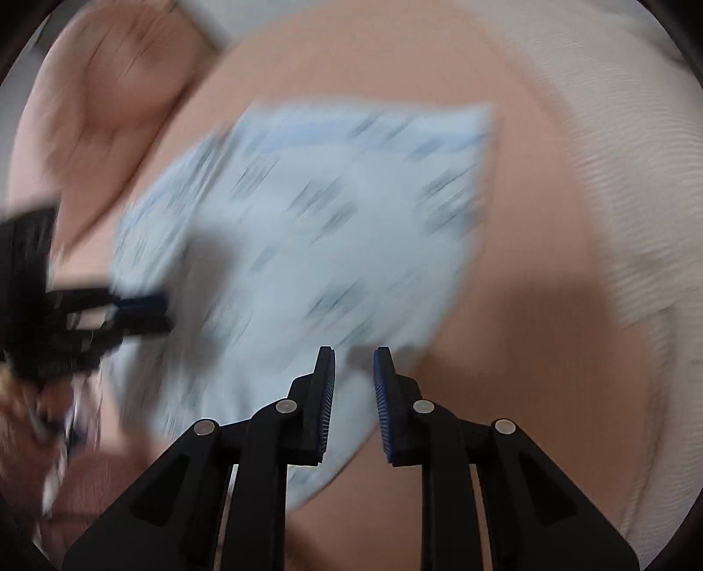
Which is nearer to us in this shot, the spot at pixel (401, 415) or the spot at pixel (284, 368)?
The spot at pixel (401, 415).
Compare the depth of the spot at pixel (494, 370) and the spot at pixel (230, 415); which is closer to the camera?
The spot at pixel (494, 370).
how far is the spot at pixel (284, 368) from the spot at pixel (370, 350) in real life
Approximately 52 mm.
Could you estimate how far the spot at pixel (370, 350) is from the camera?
Approximately 137 mm.
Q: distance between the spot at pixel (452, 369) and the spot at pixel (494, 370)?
Approximately 21 mm.
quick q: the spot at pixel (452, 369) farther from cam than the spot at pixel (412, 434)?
Yes.
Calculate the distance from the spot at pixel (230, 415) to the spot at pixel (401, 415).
Approximately 135 mm.
